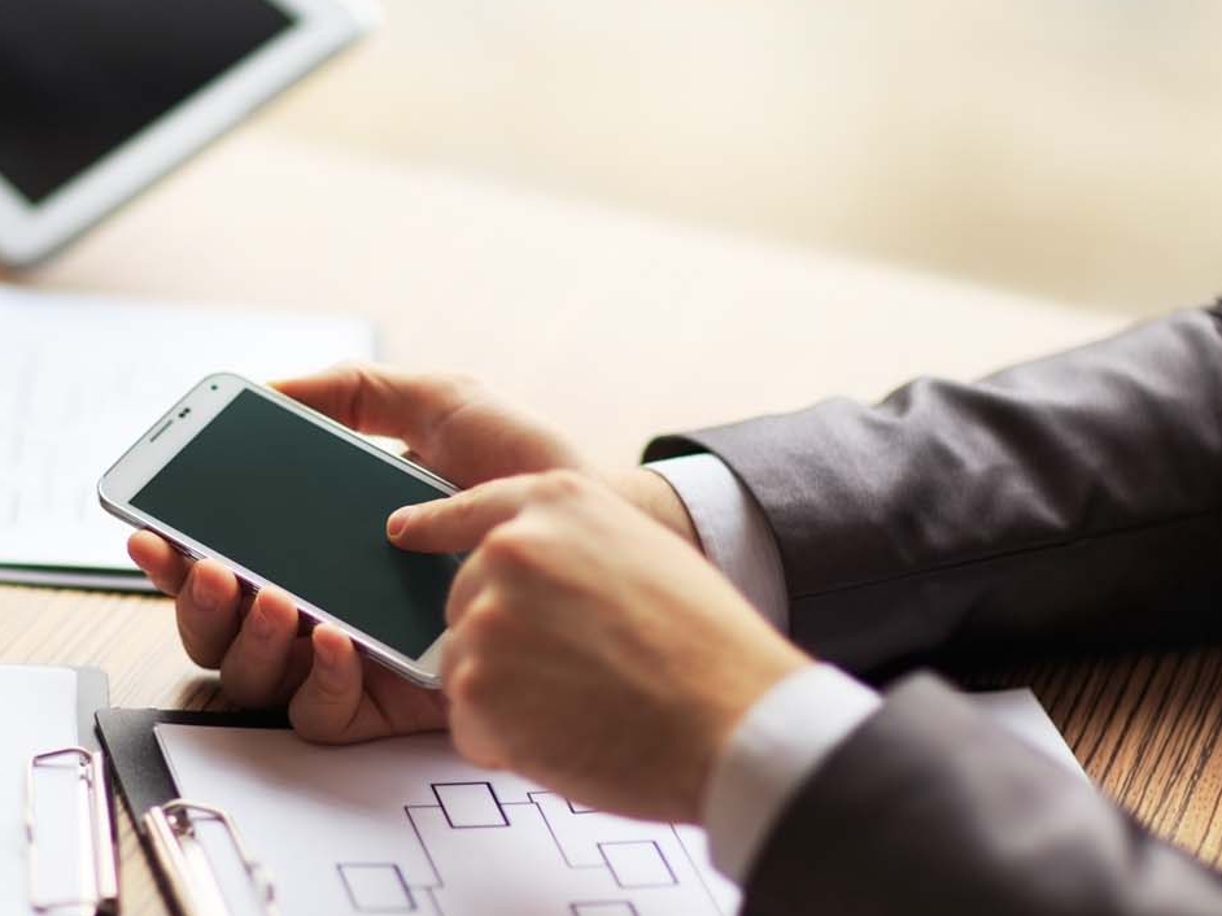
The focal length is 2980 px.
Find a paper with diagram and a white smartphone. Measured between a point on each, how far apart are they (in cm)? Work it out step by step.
Paper with diagram: at (468, 911), depth ≈ 93.1 cm
White smartphone: at (292, 514), depth ≈ 102.0 cm
Difference across the image ≈ 13.7 cm
Depth difference = 102.0 - 93.1 = 8.9 cm
Straight-line distance = √(difference across the image² + depth difference²) = √(13.7² + 8.9²) = 16.3 cm
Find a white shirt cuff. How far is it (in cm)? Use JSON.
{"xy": [777, 759], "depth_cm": 88.4}
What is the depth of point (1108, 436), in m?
1.11
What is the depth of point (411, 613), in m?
0.99
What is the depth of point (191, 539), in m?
1.02
